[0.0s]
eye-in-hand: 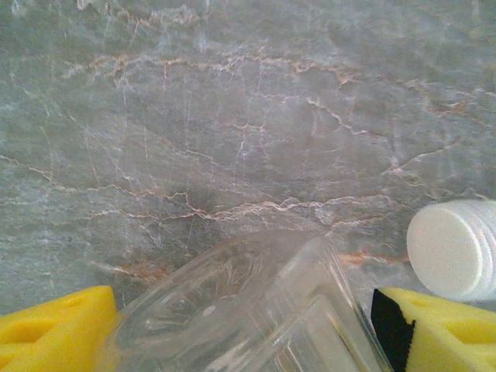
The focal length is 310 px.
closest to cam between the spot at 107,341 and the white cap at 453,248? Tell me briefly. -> That's the spot at 107,341.
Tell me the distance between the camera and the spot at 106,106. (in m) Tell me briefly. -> 0.130 m.
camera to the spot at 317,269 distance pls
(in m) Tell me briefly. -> 0.145 m from the camera.
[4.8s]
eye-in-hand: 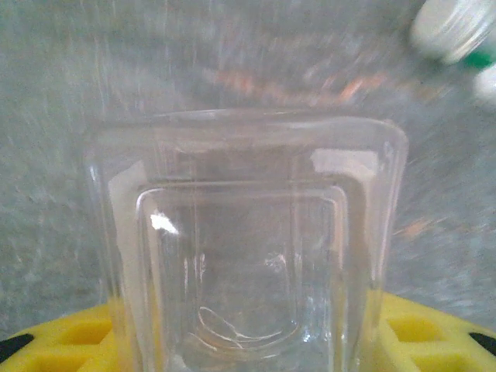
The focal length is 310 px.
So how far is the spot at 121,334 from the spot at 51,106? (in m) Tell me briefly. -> About 0.143 m apart.
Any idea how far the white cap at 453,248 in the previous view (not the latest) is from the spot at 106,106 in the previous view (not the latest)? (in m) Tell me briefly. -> Close to 0.153 m.
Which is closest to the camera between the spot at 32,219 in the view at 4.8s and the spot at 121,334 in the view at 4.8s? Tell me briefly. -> Closer: the spot at 121,334 in the view at 4.8s
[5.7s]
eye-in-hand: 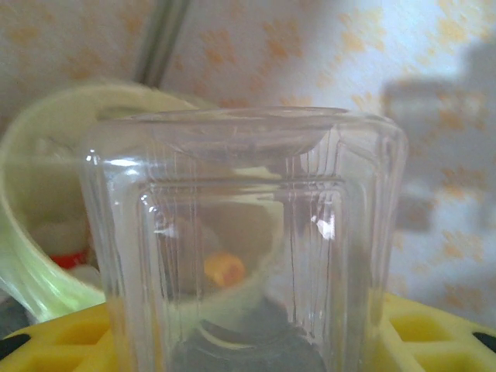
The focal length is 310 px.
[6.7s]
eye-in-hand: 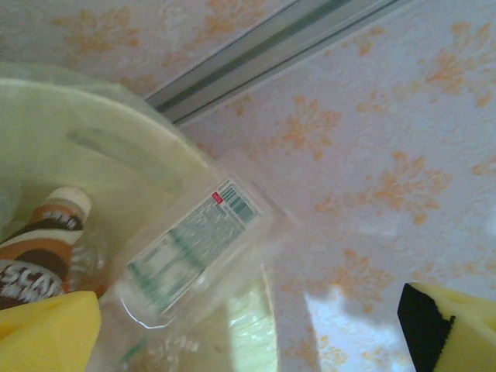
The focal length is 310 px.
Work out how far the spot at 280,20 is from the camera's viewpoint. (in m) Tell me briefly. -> 0.232 m from the camera.
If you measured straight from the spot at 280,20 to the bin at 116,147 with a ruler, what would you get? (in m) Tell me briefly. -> Approximately 0.154 m.
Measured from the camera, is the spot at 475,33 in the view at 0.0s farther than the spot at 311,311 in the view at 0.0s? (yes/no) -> Yes
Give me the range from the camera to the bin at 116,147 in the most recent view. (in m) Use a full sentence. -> The bin at 116,147 in the most recent view sits about 0.204 m away.
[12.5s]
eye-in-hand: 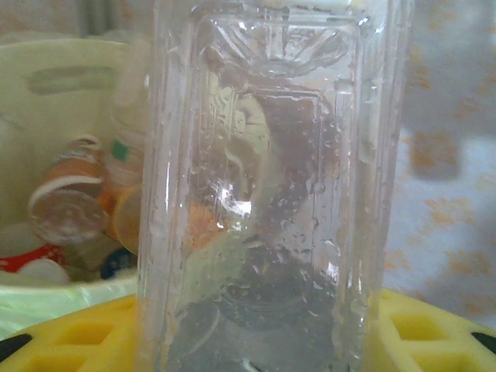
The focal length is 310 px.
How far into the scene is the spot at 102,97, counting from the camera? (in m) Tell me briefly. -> The camera is 0.342 m from the spot at 102,97.
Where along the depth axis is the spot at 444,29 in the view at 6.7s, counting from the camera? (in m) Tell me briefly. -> Its depth is about 0.209 m.
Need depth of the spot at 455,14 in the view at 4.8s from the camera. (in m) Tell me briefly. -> Looks like 0.171 m.
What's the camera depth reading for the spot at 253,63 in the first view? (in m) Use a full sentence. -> The camera is 0.145 m from the spot at 253,63 in the first view.
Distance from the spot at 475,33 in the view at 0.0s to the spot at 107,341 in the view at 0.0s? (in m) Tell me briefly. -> That's roughly 0.232 m.
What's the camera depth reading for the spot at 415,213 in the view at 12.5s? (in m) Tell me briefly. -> I'd say 0.396 m.
